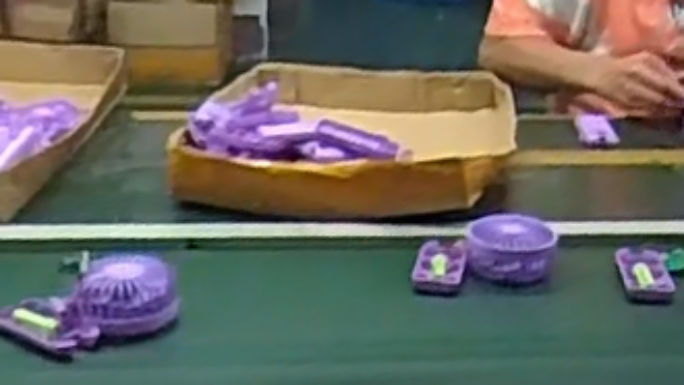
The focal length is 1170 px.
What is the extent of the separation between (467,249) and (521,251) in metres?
0.052

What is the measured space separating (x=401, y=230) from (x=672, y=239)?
27.2 cm

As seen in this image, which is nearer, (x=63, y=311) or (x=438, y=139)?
(x=63, y=311)

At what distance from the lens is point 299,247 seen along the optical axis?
4.072 feet

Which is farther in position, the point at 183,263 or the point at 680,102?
the point at 680,102

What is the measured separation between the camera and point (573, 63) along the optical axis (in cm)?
156.9

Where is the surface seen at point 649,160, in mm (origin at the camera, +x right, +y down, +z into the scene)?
(383, -40, 1433)

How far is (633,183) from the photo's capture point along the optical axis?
4.800ft

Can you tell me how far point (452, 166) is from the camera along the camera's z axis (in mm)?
1221

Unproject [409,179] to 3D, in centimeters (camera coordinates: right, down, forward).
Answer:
(7.0, -1.4, 121.6)

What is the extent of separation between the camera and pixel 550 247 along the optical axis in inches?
43.61

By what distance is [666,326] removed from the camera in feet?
3.493

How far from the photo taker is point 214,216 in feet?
4.110

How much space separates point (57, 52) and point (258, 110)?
344 mm

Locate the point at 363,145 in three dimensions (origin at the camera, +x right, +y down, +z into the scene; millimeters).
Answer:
(23, -50, 1252)

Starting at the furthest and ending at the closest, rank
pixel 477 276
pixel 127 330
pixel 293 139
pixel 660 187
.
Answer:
pixel 660 187 → pixel 293 139 → pixel 477 276 → pixel 127 330

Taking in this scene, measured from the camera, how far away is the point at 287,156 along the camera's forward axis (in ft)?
4.170

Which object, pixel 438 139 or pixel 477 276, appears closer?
pixel 477 276

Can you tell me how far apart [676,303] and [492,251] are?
0.589 feet

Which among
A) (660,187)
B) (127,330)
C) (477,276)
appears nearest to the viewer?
(127,330)

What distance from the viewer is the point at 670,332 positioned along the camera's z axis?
106.2 cm

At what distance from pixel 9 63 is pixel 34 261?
0.524 metres

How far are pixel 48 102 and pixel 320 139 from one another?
1.362ft
